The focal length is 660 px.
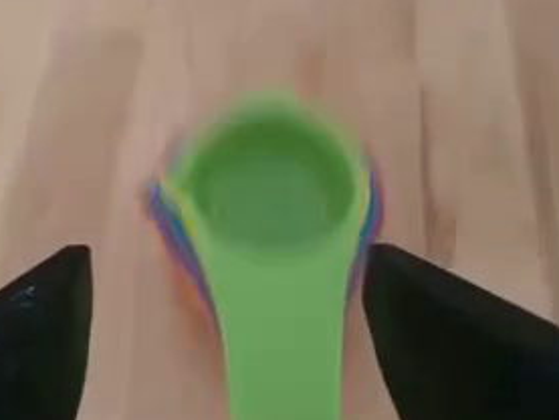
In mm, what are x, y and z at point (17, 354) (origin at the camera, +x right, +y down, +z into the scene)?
(-28, 16, 68)

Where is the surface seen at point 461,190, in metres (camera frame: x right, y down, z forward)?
(0.077, -0.009, 0.299)

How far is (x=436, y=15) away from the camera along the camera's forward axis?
345 mm

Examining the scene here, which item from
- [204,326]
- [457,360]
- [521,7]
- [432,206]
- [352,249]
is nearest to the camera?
[457,360]

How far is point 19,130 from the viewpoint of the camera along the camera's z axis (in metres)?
0.297

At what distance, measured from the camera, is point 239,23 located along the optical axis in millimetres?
335

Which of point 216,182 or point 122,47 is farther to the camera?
point 122,47

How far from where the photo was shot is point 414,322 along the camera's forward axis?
0.095m

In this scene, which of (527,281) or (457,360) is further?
(527,281)

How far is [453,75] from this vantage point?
328 mm

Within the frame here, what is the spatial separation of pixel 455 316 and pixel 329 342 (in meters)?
0.122

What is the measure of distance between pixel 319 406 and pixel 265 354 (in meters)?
0.021

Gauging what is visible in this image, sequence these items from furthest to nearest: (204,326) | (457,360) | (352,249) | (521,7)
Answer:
(521,7)
(204,326)
(352,249)
(457,360)

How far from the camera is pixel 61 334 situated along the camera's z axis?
8.3 cm

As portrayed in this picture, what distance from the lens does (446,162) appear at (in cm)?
30.6

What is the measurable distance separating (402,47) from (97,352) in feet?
0.676

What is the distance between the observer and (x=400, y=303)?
9.9cm

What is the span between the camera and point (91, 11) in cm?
33.3

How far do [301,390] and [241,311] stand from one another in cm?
2.9

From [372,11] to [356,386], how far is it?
19.0 centimetres

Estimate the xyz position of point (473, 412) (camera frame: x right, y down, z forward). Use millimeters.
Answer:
(22, 24, 83)

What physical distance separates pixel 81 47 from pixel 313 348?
0.673ft

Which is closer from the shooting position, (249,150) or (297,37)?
(249,150)
